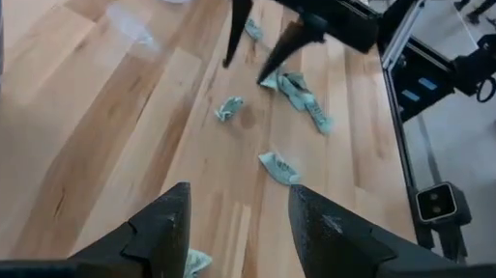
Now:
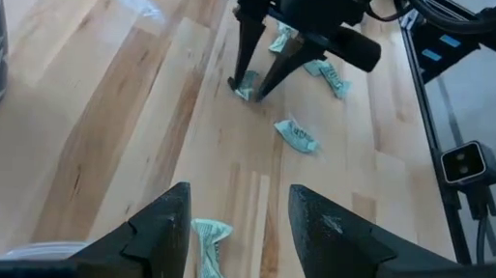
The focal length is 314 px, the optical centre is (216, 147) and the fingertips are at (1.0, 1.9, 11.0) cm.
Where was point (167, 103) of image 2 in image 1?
[156, 129]
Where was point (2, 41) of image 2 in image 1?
out of view
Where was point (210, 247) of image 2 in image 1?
[189, 277]
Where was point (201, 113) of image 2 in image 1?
[188, 141]
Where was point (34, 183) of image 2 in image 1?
[16, 203]
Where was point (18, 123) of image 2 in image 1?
[6, 141]
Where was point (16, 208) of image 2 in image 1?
out of view
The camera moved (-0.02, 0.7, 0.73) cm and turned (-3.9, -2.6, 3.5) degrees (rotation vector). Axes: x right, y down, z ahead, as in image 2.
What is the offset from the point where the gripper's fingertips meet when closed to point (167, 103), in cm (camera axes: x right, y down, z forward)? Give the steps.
Same point in image 1: (156, 129)
Lens distortion: small
Without the rotation = (156, 129) rotated by (3.9, 2.6, -3.5) degrees = (169, 111)
Shift in y = 111 - 103 = 8 px, too small to triangulate
Depth by eye ≈ 29.5 cm
Right of the camera = (x - centre x) × depth / focal length = (167 - 216) × 29.5 / 314 = -4.6 cm
Down from the camera = (y - centre y) × depth / focal length = (103 - 147) × 29.5 / 314 = -4.1 cm
From the fingertips = (right, down, depth) - fingertips = (-4.6, -4.1, 29.5) - (1.0, 1.9, 11.0) = (-5.6, -6.0, 18.5) cm
If I closed now, would that point be between the fingertips? no
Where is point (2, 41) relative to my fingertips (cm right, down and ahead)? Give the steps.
Same point in image 1: out of view, so can't triangulate
Depth by eye ≈ 19.4 cm
Right of the camera ≈ -13.4 cm
Down from the camera ≈ -6.6 cm
From the fingertips = (right, down, depth) - fingertips = (-13.4, -6.6, 19.4) - (1.0, 1.9, 11.0) = (-14.4, -8.5, 8.4) cm
If I closed now, would that point be between the fingertips? no
